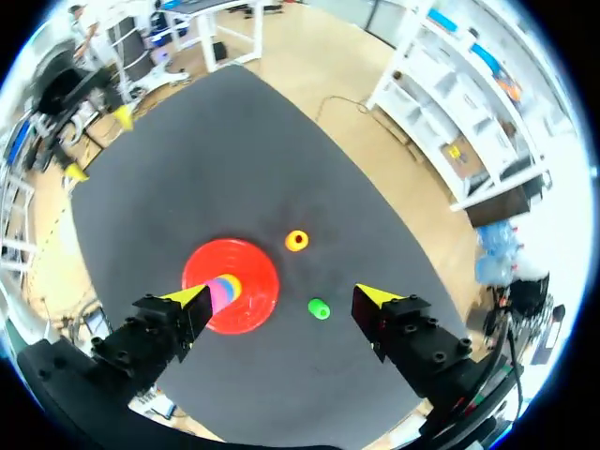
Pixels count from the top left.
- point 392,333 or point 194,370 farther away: point 194,370
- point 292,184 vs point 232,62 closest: point 292,184
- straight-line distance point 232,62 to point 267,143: 170.3 cm
